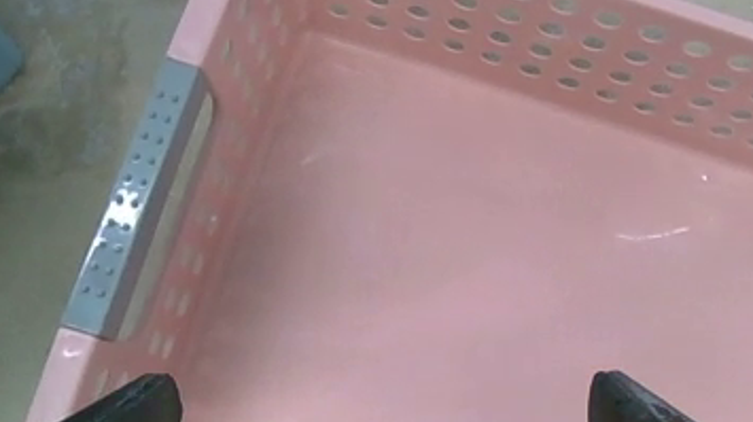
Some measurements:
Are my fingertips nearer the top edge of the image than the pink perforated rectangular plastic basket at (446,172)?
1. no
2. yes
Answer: 1.
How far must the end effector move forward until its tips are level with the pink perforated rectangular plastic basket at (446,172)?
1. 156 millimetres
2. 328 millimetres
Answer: 1.
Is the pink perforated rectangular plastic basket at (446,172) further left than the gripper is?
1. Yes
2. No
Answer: 2.
